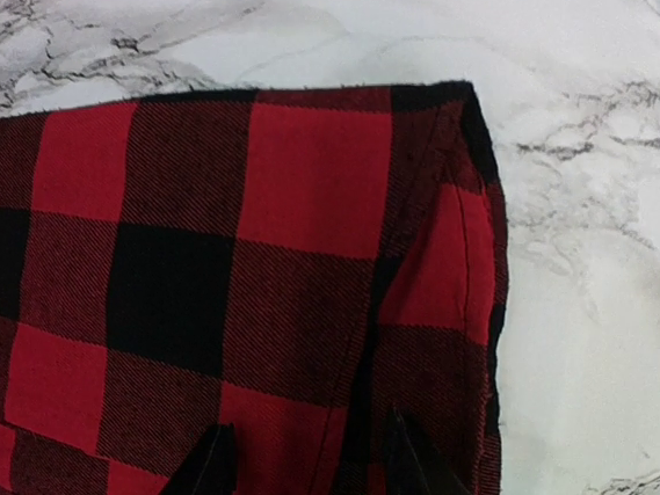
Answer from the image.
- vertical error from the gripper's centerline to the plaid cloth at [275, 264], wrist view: up by 36 mm
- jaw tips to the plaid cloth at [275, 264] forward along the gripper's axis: 29 mm
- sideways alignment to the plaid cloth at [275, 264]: left by 6 mm
